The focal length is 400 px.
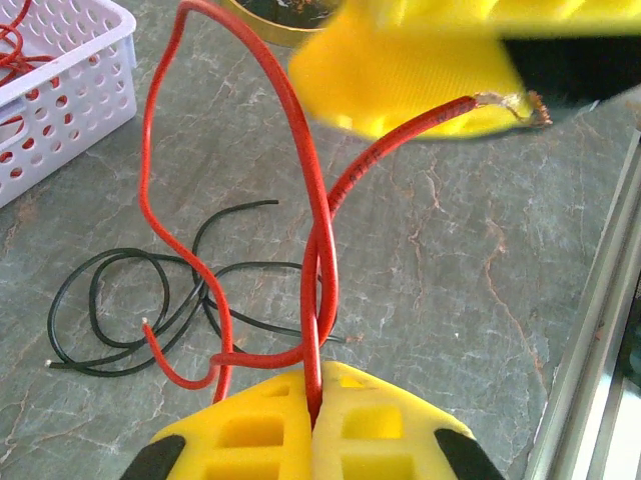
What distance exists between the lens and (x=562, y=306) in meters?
0.316

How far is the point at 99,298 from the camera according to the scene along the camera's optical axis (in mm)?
242

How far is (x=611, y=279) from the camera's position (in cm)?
34.3

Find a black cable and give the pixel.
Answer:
(120, 253)

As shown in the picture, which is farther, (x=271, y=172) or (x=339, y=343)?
(x=271, y=172)

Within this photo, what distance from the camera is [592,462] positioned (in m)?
0.255

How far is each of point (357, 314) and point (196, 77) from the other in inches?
10.11

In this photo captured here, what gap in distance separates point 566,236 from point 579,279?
44mm

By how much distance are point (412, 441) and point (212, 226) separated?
0.803 feet

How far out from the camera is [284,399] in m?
0.074

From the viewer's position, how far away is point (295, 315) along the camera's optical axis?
0.264m

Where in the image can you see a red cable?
(401,134)

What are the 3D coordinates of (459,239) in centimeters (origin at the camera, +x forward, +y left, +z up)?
(32.8, -12.0, 0.1)

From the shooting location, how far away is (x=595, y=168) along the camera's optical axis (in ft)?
1.374

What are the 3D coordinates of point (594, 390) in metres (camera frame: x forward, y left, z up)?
(0.283, -0.202, -0.109)

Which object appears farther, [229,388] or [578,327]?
[578,327]

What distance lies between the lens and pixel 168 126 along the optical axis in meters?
0.321

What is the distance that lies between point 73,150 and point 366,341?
24.5 centimetres
